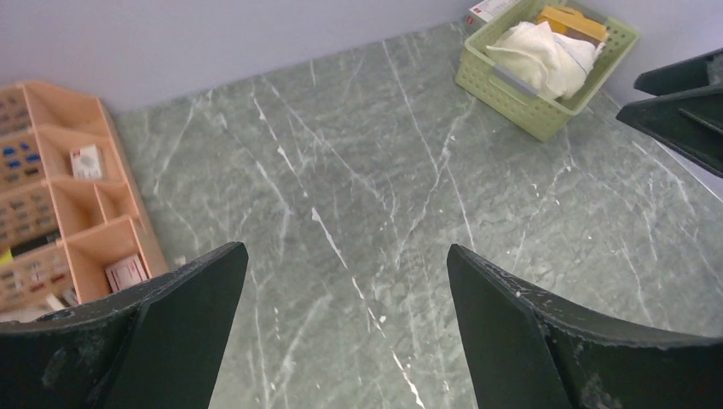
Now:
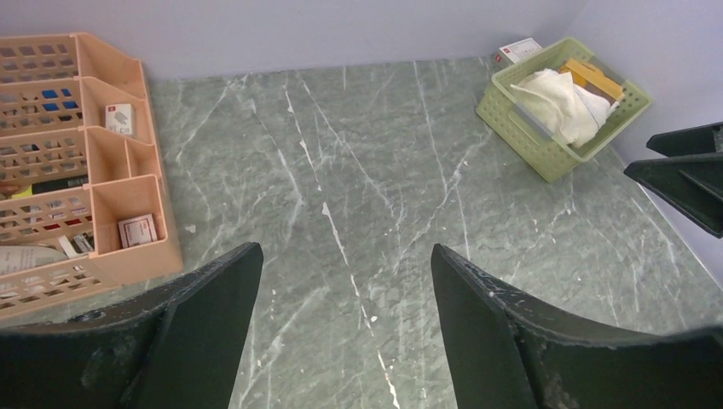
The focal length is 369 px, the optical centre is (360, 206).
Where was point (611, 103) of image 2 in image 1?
[596, 45]
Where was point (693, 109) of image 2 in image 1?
[685, 35]
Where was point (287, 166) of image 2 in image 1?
[268, 177]
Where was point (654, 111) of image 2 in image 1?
[644, 44]
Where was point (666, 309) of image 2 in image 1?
[686, 252]
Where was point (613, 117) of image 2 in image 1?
[600, 59]
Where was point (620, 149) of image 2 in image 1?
[613, 92]
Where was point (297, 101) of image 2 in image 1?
[268, 107]
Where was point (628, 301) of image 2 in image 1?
[645, 251]
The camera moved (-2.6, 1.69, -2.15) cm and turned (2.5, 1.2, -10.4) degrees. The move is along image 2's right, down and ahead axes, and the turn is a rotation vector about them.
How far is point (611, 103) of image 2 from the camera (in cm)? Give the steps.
Same point in image 1: (596, 45)
Lens distortion: small
Without the rotation = (596, 45) rotated by (-2.5, -1.2, 10.4) degrees = (605, 109)
Shift in x = 605 - 611 = -6 px, too small to triangulate
Depth by eye ≈ 69.8 cm
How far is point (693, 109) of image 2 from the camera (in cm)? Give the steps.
Same point in image 1: (685, 35)
Lens distortion: small
Without the rotation = (685, 35) rotated by (-2.5, -1.2, 10.4) degrees = (690, 115)
Shift in y = 115 - 109 = 6 px, too small to triangulate
Depth by eye ≈ 64.4 cm
